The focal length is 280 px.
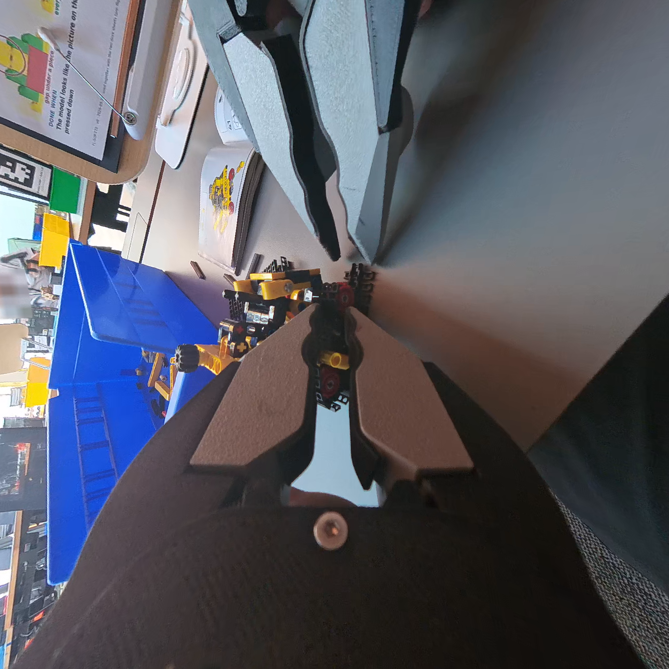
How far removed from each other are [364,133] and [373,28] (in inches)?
1.04

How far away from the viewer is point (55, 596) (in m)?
2.96

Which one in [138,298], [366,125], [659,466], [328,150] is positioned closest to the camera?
[366,125]

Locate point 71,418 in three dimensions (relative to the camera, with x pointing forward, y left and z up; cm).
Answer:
(35.2, 33.0, -10.5)

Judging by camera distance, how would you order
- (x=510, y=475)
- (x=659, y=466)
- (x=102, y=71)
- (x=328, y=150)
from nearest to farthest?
1. (x=510, y=475)
2. (x=328, y=150)
3. (x=659, y=466)
4. (x=102, y=71)

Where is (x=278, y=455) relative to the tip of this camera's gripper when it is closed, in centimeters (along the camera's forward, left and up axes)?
(-8.5, 1.3, -4.4)

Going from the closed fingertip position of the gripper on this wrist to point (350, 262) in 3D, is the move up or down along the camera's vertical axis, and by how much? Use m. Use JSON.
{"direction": "up", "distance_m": 0.029}

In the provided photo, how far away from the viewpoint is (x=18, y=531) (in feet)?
7.06

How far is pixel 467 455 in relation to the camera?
2.61 inches

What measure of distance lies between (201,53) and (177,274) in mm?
285

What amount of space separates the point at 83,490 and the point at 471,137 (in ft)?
1.39

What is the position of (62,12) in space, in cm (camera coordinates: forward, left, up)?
(26.5, 25.7, 30.4)

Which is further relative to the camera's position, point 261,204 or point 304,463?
point 261,204

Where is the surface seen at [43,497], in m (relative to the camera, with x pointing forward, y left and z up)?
(1.224, 1.271, -0.712)

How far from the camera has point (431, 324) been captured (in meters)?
0.13

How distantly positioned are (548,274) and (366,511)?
0.349ft

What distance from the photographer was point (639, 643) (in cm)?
56.1

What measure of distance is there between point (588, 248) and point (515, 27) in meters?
0.10

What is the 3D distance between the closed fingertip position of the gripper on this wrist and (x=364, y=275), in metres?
0.03

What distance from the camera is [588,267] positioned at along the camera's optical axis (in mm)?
97

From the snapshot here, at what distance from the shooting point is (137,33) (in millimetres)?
279

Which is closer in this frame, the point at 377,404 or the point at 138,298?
the point at 377,404

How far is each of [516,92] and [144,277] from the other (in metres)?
0.37

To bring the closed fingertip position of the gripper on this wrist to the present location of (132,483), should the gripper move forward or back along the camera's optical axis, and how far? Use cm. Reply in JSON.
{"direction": "back", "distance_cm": 9.2}

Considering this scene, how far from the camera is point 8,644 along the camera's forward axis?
8.543ft

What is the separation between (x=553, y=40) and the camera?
109 mm

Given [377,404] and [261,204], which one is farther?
[261,204]
